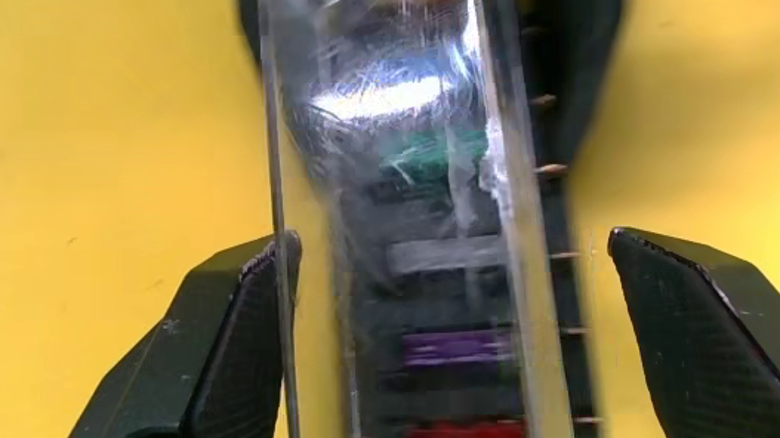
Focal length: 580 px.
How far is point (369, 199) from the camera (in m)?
0.097
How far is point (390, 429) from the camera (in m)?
0.089
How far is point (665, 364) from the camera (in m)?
0.085
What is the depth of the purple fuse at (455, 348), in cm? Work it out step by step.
True size ≈ 1.6 cm
Edge pixels: (402, 351), (510, 345)
Size in the image = √((510 − 402)² + (351 − 345)²) = 108 px
Distance = focal length × true size ÷ size in the image = 580 × 1.6 ÷ 108 = 8.6 cm
